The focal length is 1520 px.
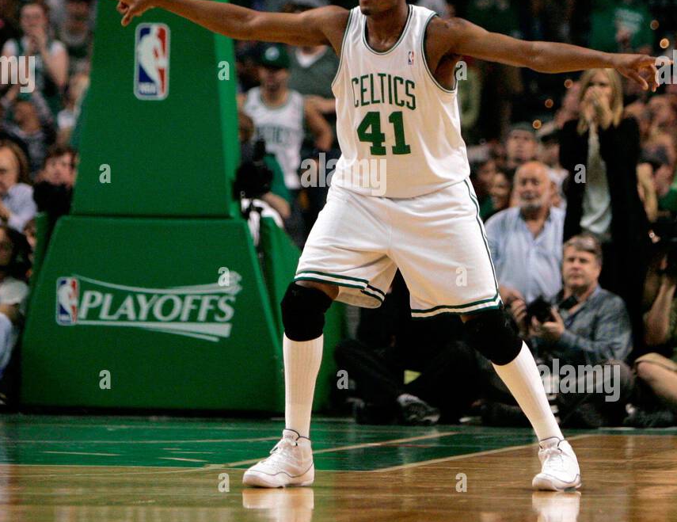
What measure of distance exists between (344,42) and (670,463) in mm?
2712

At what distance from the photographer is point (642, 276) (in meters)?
10.5

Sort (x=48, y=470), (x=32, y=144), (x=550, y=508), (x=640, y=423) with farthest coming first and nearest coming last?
(x=32, y=144) > (x=640, y=423) > (x=48, y=470) > (x=550, y=508)

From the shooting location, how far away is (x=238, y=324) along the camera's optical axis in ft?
34.1

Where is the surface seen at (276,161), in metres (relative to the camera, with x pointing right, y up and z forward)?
(-0.48, 0.77, 11.87)

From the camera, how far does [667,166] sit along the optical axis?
11802mm

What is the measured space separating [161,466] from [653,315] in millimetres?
4373

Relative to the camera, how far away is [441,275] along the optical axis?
21.6 ft

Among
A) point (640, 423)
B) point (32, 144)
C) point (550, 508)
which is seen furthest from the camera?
point (32, 144)

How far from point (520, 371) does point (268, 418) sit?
4073mm

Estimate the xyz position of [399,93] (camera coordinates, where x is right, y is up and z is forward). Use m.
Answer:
(0.27, 0.73, 6.62)

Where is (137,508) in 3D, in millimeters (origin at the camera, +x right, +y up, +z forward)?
(-742, -910, 5637)

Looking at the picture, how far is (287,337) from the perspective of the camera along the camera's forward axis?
266 inches

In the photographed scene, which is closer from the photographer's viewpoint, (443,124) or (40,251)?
(443,124)

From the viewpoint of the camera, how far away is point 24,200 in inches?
472

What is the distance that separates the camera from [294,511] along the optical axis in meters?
5.60

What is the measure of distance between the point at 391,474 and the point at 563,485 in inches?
38.4

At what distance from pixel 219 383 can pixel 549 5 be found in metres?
5.90

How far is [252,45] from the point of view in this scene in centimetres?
1521

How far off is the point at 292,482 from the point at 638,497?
57.3 inches

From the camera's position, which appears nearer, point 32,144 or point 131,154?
point 131,154

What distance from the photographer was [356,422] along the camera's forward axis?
1036 cm

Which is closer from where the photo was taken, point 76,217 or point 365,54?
point 365,54
